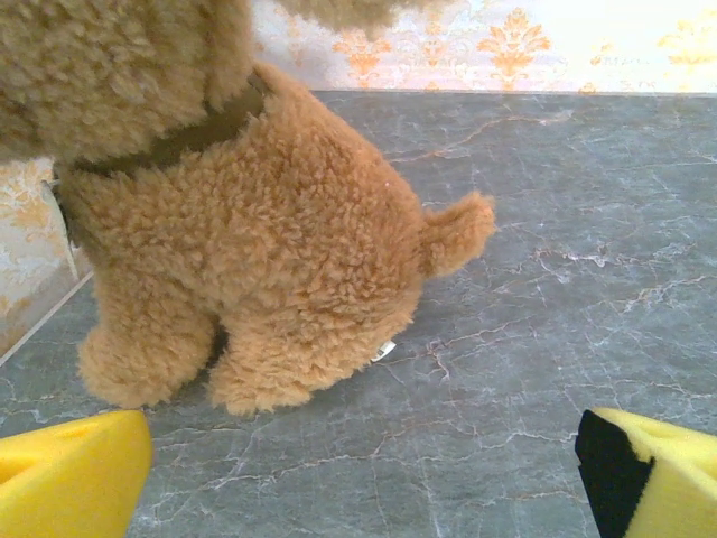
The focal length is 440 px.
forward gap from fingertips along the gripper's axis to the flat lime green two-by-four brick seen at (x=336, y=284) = not visible
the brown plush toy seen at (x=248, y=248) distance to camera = 6.0in
